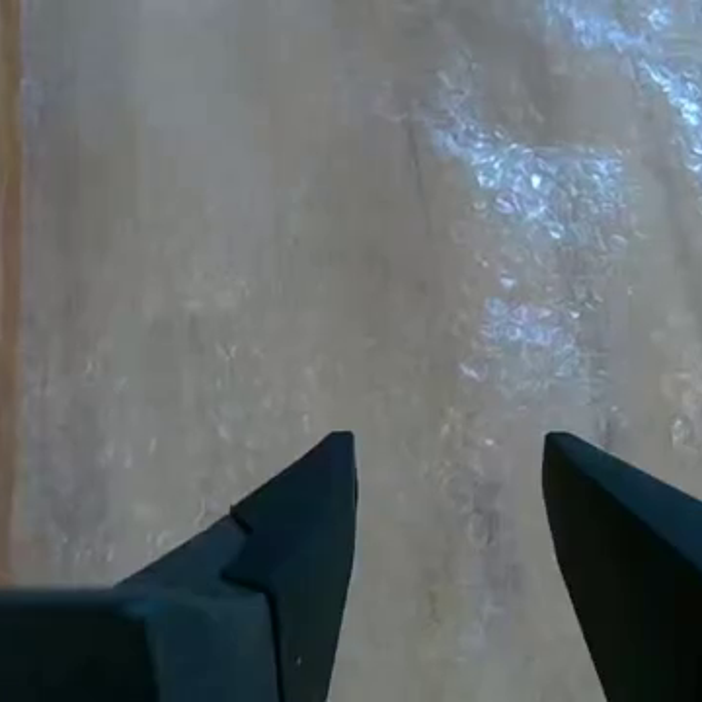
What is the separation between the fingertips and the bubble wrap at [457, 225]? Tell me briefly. 11.6 cm in a straight line.
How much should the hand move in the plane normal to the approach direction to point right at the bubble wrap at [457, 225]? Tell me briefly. Shift 0.8 cm to the right and 2.5 cm up.
